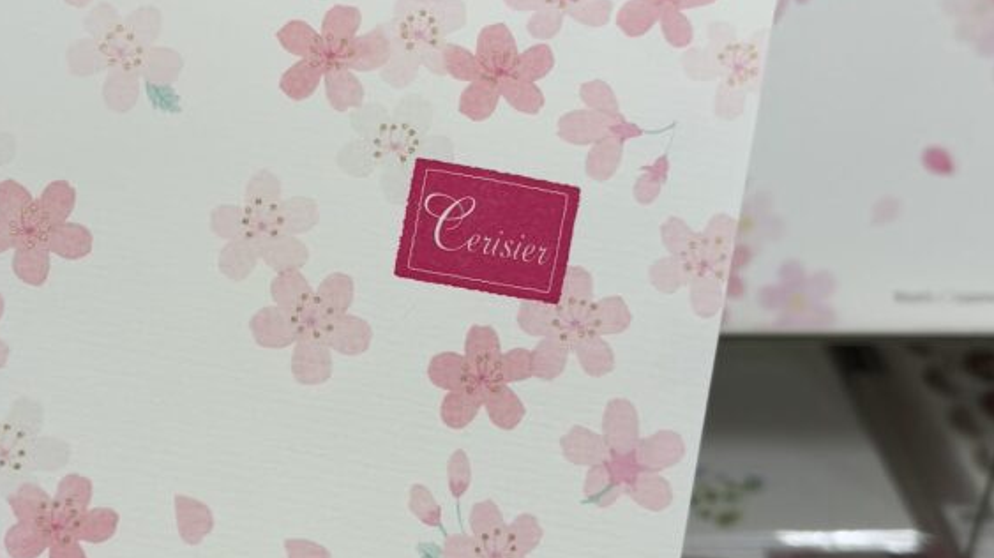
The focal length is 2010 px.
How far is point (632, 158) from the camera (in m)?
0.43
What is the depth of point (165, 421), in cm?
43.7
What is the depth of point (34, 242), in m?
0.44
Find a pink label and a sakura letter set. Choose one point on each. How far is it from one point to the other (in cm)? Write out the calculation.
Pink label: pixel (488, 230), depth ~ 43.5 cm
Sakura letter set: pixel (299, 403), depth ~ 43.4 cm
Offset across the image ~ 5.5 cm
Depth offset = 43.5 - 43.4 = 0.1 cm
Total distance = sqrt(offset across the image**2 + depth offset**2) = sqrt(5.5**2 + 0.1**2) = 5.5 cm
